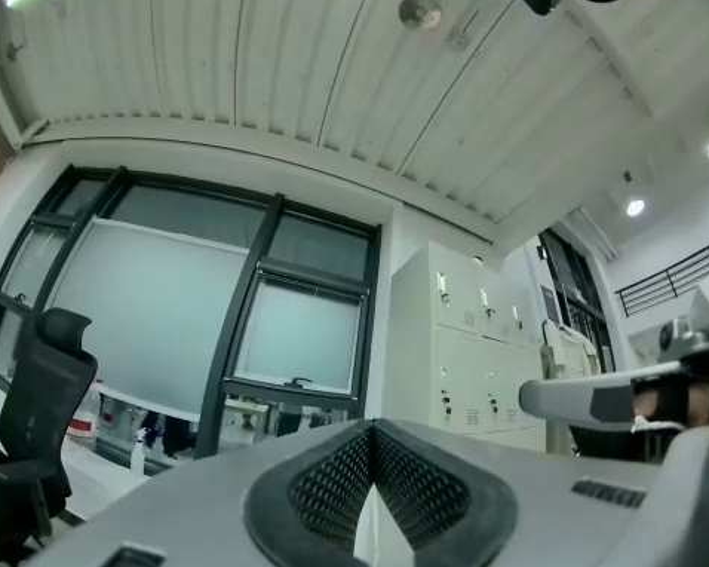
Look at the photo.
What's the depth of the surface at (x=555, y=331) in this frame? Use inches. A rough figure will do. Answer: 59 inches
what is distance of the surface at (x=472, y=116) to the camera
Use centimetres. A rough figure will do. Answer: 134 centimetres
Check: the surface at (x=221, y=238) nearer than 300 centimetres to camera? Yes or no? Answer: Yes
